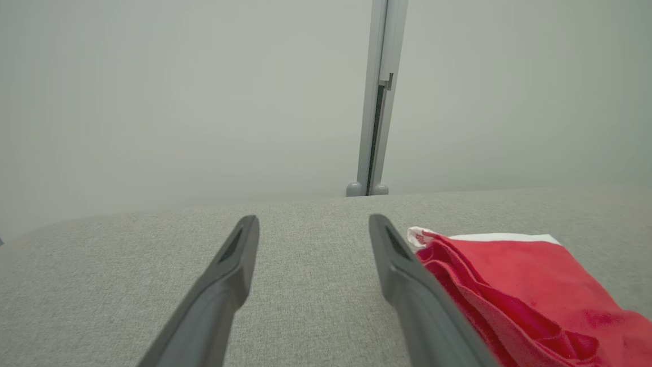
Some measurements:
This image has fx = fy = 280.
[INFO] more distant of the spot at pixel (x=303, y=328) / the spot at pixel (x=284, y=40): The spot at pixel (x=284, y=40)
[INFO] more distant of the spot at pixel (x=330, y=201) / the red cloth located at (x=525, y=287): The spot at pixel (x=330, y=201)
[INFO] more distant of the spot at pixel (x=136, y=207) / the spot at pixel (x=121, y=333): The spot at pixel (x=136, y=207)
